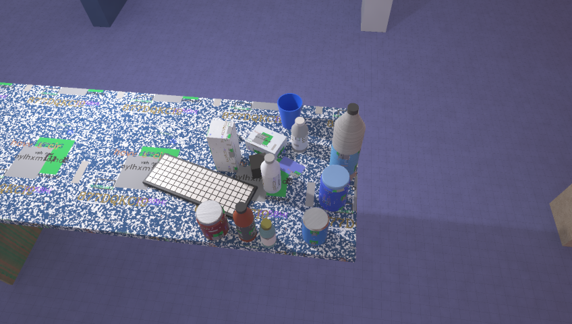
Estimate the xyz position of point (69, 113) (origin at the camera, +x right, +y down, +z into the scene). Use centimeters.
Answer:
(-82.4, -18.6, 143.8)

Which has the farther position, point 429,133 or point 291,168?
point 429,133

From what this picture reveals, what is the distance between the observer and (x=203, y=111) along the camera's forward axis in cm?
142.4

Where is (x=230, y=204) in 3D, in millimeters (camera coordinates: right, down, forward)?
(-174, 131, 1176)

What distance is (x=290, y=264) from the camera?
1.947m

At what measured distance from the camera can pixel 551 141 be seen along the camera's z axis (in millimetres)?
2354

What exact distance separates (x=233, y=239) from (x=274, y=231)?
6.01 inches

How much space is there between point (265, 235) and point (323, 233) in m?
0.161

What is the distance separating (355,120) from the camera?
1.016 m

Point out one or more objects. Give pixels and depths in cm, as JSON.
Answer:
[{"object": "box", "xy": [224, 145], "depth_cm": 114.4}, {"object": "bottle", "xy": [270, 174], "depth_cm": 112.3}, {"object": "card", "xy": [291, 167], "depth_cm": 126.9}]

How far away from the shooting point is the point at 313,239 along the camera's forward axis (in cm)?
106.9

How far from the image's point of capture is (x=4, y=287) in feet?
6.279

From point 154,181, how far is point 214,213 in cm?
30.3

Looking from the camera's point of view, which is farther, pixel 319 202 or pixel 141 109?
pixel 141 109

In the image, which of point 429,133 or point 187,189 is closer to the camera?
point 187,189

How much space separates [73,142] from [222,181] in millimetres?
587

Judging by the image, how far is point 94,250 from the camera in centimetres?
201.8

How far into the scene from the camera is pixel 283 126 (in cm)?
136.9
